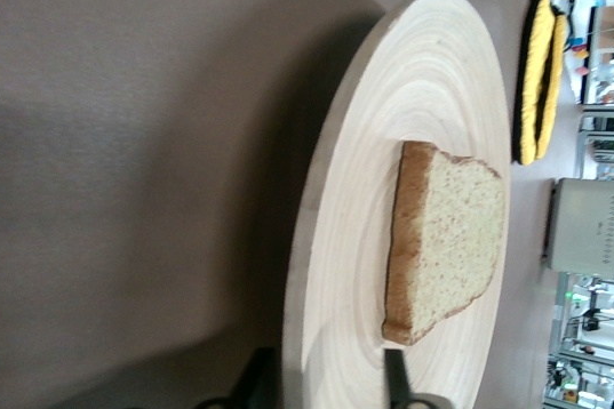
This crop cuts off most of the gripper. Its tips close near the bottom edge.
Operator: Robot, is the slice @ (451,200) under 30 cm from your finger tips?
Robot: yes
